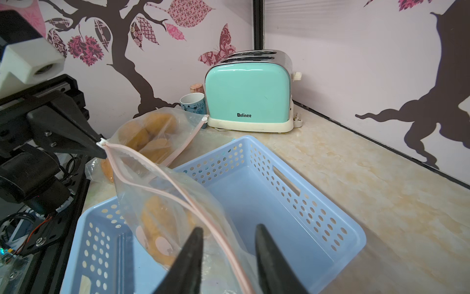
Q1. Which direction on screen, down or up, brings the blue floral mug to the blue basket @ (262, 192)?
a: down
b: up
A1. a

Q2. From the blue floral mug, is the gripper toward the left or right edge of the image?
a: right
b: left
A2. a

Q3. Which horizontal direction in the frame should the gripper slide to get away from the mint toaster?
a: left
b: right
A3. a

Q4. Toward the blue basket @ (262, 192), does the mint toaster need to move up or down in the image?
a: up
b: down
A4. b

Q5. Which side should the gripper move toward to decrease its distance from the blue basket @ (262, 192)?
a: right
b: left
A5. a

